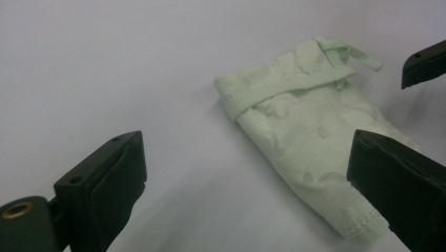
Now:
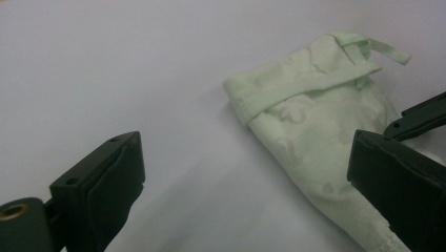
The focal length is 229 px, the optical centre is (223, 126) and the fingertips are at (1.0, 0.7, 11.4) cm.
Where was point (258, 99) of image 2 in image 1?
[247, 96]
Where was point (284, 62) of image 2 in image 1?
[271, 63]
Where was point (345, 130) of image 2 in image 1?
[324, 126]
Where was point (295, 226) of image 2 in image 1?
[280, 215]
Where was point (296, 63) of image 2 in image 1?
[282, 64]
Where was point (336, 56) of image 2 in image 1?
[318, 59]
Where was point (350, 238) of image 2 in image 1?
[327, 223]
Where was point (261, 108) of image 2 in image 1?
[249, 104]
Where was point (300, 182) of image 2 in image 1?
[283, 172]
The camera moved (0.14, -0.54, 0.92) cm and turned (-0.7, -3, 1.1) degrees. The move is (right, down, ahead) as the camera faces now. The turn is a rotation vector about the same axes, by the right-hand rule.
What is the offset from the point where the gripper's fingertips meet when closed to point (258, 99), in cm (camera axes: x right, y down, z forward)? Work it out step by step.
In image 1: (247, 96)
Lens distortion: small
With the camera's turn undone = (247, 96) rotated by (0.7, 3, -1.1) degrees = (259, 92)
Disparity in y = 92 - 99 = -7 px, too small to triangulate
Depth ≈ 13.8 cm
Right of the camera = (x - centre x) * depth / focal length = (258 - 223) * 13.8 / 229 = 2.1 cm
Down from the camera = (y - centre y) * depth / focal length = (99 - 126) * 13.8 / 229 = -1.6 cm
Offset = (right, down, depth) - fingertips = (2.1, -1.6, 13.8) - (1.0, 0.7, 11.4) = (1.1, -2.3, 2.4) cm
Would closing now pinch that exact spot? no
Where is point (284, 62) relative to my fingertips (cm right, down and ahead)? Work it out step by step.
In image 1: (271, 63)
Lens distortion: small
With the camera's turn undone = (271, 63) rotated by (0.7, 3, -1.1) degrees = (283, 58)
Disparity in y = 58 - 62 = -4 px, too small to triangulate
Depth ≈ 16.3 cm
Right of the camera = (x - centre x) * depth / focal length = (284 - 223) * 16.3 / 229 = 4.3 cm
Down from the camera = (y - centre y) * depth / focal length = (62 - 126) * 16.3 / 229 = -4.6 cm
Offset = (right, down, depth) - fingertips = (4.3, -4.6, 16.3) - (1.0, 0.7, 11.4) = (3.3, -5.3, 4.9) cm
Would closing now pinch that exact spot? no
